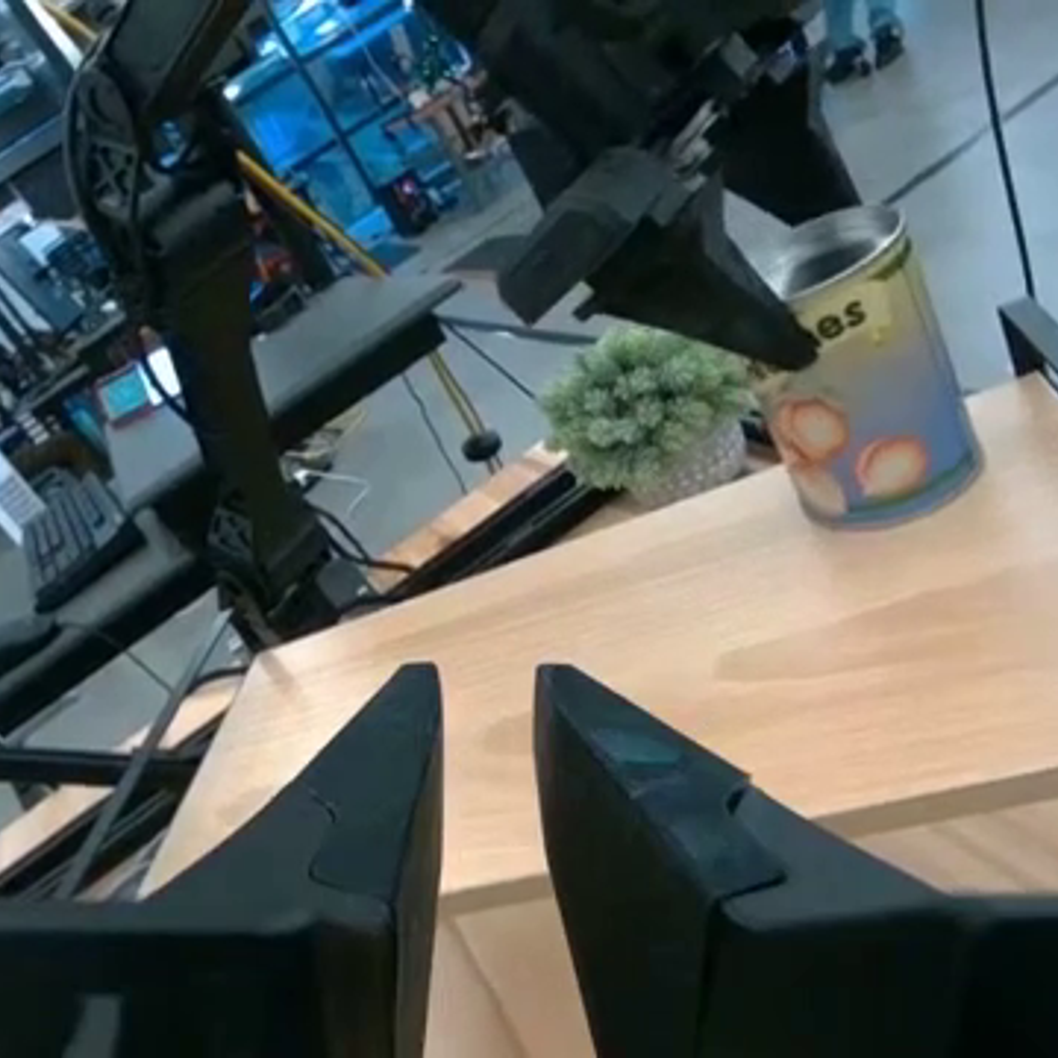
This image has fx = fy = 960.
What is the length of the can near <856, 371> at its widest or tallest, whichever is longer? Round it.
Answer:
Estimated 11cm.
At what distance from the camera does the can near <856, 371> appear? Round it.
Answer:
It's 32cm away.
